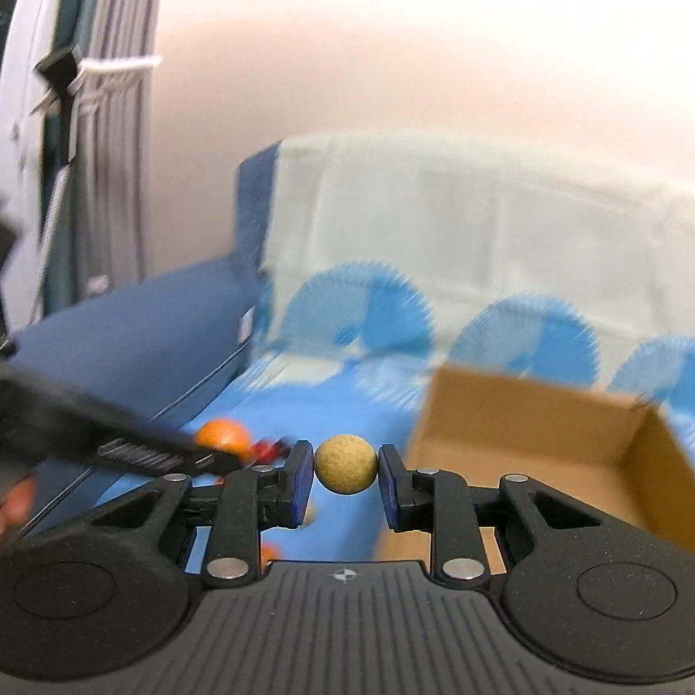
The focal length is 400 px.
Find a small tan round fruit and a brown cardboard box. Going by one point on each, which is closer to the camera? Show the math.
Small tan round fruit: pixel (345, 459), depth ≈ 13.1 cm
Brown cardboard box: pixel (607, 449), depth ≈ 40.5 cm
Compare the depths: 13.1 < 40.5
Closer: small tan round fruit
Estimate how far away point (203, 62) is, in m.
0.769
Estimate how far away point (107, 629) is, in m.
0.038
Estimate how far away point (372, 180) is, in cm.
63.6
